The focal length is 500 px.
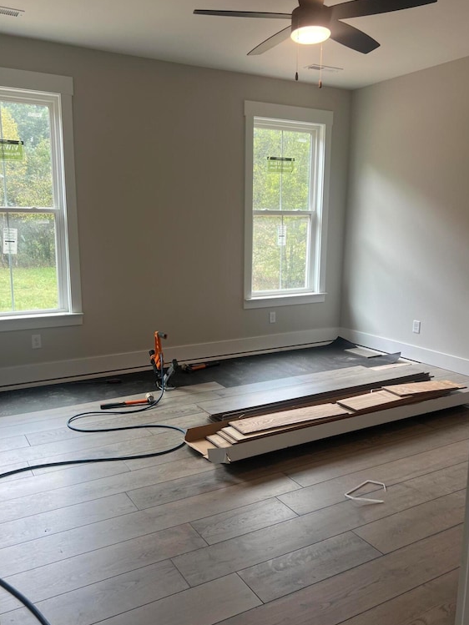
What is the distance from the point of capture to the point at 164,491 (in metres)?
2.63

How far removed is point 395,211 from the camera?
17.3 feet

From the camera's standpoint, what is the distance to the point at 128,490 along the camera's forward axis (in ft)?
8.64

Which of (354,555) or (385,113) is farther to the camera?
(385,113)

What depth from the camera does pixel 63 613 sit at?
180 cm

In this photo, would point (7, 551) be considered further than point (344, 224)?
No

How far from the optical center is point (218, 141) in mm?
4967

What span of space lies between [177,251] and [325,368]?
1.86m

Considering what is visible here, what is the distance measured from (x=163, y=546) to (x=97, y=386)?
2.35 meters

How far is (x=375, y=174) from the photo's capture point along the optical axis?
5.49 m

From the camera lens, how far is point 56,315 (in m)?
4.40

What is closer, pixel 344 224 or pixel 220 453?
pixel 220 453

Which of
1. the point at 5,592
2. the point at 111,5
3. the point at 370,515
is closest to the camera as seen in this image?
the point at 5,592

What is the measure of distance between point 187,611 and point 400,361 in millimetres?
3827

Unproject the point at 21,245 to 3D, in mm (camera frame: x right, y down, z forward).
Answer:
(-1817, -569, 4244)

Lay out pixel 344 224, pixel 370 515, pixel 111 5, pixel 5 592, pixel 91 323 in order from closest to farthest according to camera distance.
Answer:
pixel 5 592, pixel 370 515, pixel 111 5, pixel 91 323, pixel 344 224

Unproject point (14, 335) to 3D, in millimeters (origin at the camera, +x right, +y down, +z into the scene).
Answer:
(-1872, 199, 4240)

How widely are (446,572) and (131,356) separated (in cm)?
337

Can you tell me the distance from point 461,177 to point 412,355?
1.80 metres

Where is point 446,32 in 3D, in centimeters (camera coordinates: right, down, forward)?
(161, -213, 384)

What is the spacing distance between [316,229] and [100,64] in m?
2.82

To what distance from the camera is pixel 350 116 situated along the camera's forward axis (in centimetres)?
575

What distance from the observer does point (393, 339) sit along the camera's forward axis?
5.45 metres
